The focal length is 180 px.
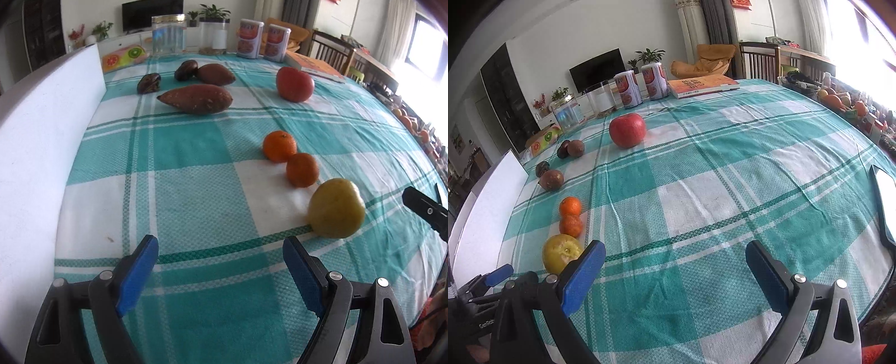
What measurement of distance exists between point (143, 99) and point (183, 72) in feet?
0.286

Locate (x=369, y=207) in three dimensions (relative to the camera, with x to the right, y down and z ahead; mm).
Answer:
(166, 27, 160)

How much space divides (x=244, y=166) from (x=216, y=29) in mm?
435

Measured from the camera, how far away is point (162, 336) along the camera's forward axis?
0.267 ft

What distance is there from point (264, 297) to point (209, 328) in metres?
0.042

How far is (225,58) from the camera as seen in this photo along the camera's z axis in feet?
1.353

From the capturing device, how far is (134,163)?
16.2 cm

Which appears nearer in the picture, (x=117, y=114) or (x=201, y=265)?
(x=201, y=265)

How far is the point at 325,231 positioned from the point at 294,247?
3.9 cm

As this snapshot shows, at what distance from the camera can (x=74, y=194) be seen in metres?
0.133

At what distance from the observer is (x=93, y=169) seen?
0.154m

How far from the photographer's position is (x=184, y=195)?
0.485 ft

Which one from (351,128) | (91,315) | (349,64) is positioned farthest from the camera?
(349,64)

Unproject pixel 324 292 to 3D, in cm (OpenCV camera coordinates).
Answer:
(4.4, 4.7, 6.0)

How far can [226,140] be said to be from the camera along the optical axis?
0.634 ft

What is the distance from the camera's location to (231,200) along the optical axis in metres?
0.150

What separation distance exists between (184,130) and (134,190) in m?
0.090

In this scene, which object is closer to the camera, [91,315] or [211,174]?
[91,315]

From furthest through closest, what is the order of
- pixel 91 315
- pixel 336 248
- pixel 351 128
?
1. pixel 351 128
2. pixel 336 248
3. pixel 91 315

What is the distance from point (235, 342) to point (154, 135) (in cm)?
20.5

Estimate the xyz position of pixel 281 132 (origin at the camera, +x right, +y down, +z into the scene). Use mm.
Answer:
(58, -50, 175)

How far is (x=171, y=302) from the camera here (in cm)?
9.7

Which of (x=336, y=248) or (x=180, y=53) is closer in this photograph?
(x=336, y=248)
